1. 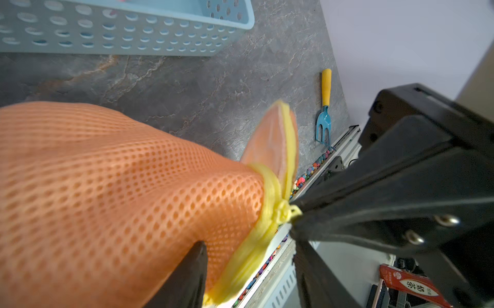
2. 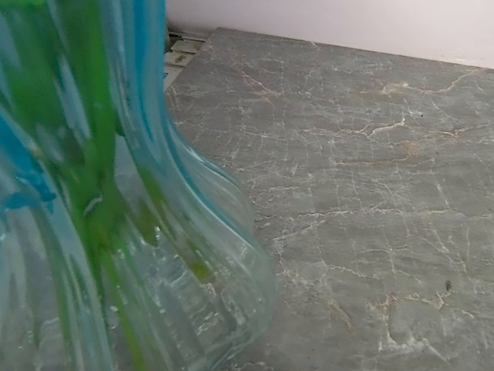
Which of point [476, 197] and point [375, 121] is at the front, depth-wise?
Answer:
Point [476, 197]
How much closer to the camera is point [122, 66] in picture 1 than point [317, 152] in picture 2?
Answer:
10.9 cm
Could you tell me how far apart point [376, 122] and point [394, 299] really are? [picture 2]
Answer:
Around 16.5 cm
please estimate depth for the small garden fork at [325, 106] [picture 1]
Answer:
Around 46.5 cm
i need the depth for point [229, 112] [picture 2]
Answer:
Around 34.6 cm
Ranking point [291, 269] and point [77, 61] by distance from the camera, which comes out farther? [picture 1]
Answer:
Point [291, 269]
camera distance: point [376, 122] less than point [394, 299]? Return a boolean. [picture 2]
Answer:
False
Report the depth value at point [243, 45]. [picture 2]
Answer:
Around 42.9 cm
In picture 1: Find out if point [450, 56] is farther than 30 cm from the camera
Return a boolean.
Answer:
True
